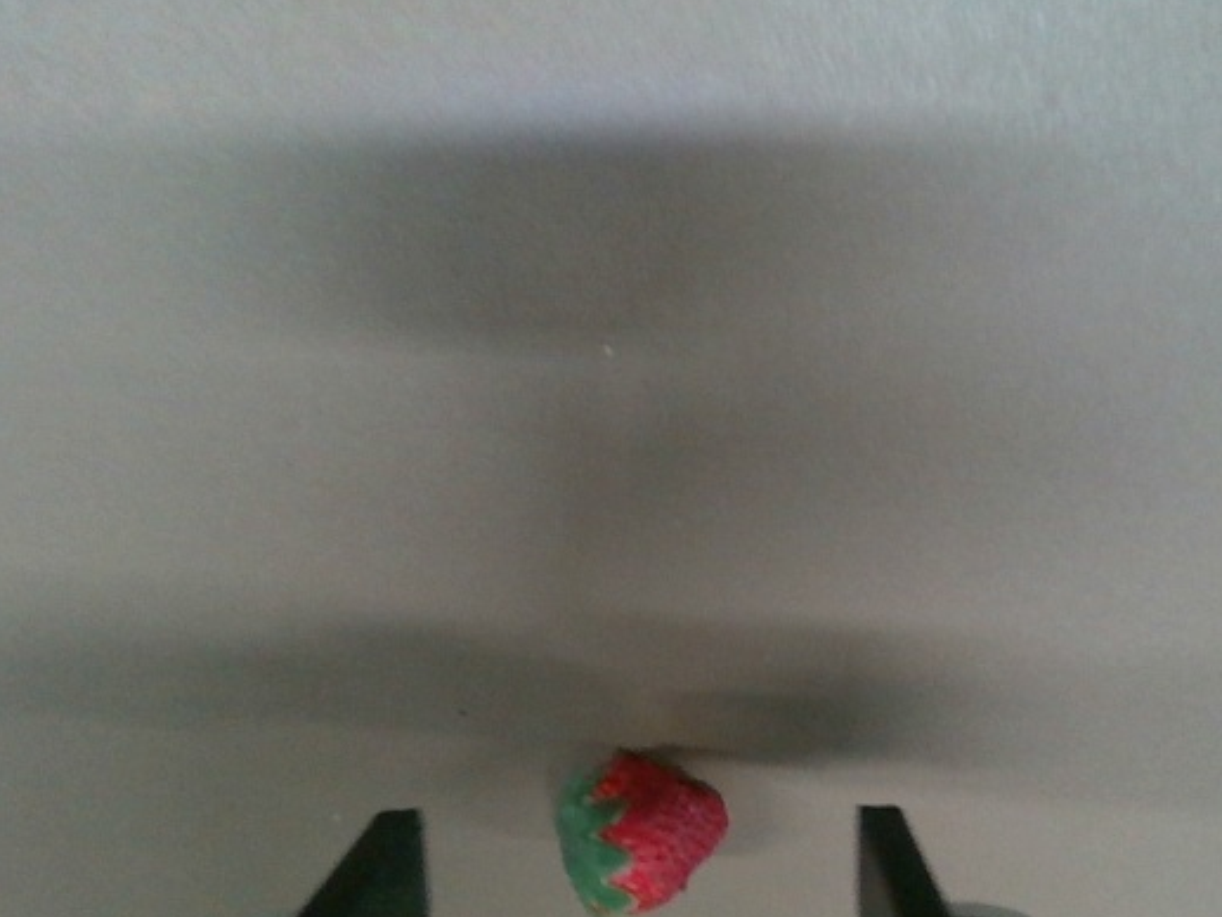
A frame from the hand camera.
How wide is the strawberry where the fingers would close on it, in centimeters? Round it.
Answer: 3
